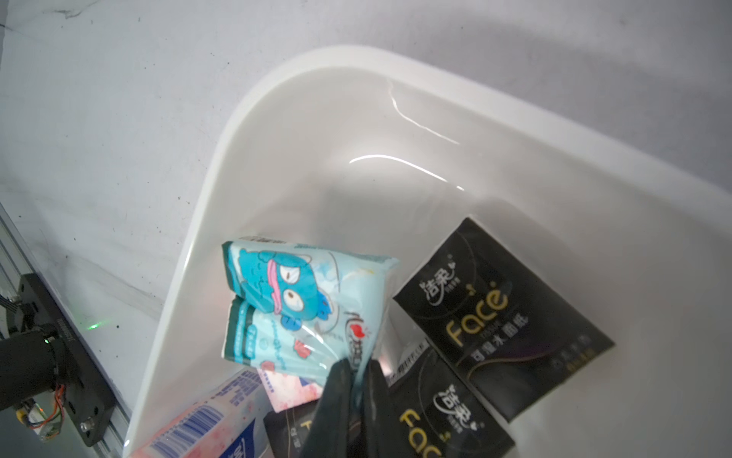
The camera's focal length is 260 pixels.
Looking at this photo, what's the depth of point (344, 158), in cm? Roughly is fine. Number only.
13

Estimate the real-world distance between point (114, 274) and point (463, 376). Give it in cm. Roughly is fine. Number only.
31

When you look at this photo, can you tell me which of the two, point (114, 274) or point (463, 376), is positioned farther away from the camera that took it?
point (114, 274)

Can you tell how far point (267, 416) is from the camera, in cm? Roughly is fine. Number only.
14

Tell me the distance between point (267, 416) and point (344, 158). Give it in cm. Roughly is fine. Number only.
13

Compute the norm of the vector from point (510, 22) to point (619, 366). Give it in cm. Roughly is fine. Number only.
14

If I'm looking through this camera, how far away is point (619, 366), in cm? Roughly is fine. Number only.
10

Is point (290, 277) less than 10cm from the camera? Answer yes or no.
yes

